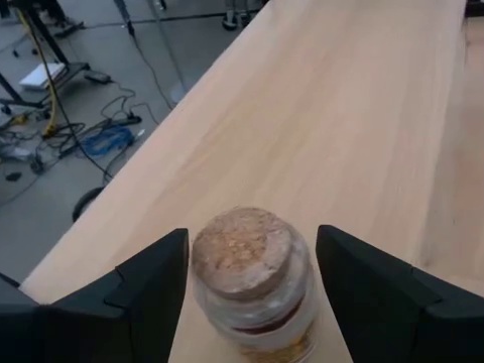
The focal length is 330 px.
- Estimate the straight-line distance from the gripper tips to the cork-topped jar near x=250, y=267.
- 2.5cm
